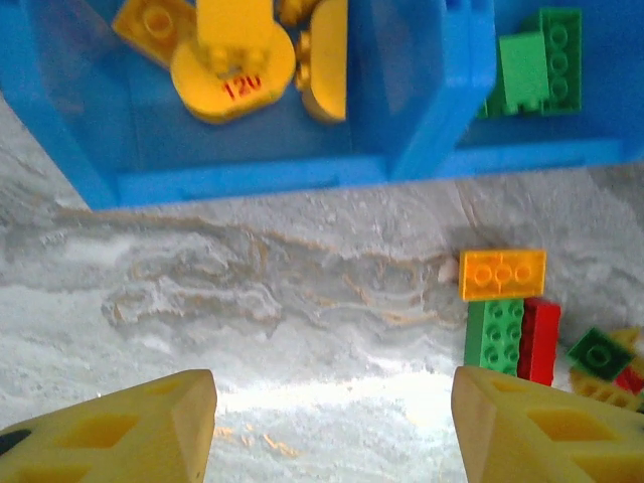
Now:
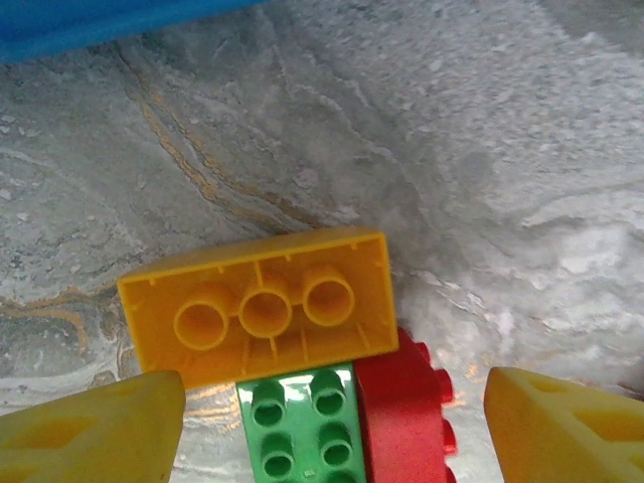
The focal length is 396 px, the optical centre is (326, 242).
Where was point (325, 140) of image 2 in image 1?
[515, 214]
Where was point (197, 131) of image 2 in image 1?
[475, 203]
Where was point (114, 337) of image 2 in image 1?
[425, 281]
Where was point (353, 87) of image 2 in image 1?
[528, 196]
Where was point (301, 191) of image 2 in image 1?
[503, 231]
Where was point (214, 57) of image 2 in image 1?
[486, 178]
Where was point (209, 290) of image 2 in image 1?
[486, 262]
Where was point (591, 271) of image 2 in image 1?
[597, 281]
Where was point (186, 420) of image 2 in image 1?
[441, 322]
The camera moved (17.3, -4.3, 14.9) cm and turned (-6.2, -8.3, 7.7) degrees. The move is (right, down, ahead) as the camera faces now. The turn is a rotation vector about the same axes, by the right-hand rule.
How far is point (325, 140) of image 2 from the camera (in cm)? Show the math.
In image 1: (515, 214)
Lens distortion: small
Corrected for the turn = (515, 214) rotated by (6.2, 8.3, -7.7) degrees = (586, 134)
Shift in x = 586 - 325 = 261 px
Pixels from centre = 586 - 326 = 260 px
Depth = (focal length * move right - pixels from centre * move ahead) / shift = (396 * 17.3 - 260 * 14.9) / 261 = (6850.8 - 3874) / 261 = 2976.8 / 261 = 11.4 cm
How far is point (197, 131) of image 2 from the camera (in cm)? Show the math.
In image 1: (475, 203)
Lens distortion: small
Corrected for the turn = (475, 203) rotated by (6.2, 8.3, -7.7) degrees = (538, 129)
Shift in x = 538 - 197 = 341 px
Pixels from centre = 538 - 326 = 212 px
Depth = (focal length * move right - pixels from centre * move ahead) / shift = (396 * 17.3 - 212 * 14.9) / 341 = (6850.8 - 3158.8) / 341 = 3692 / 341 = 10.8 cm
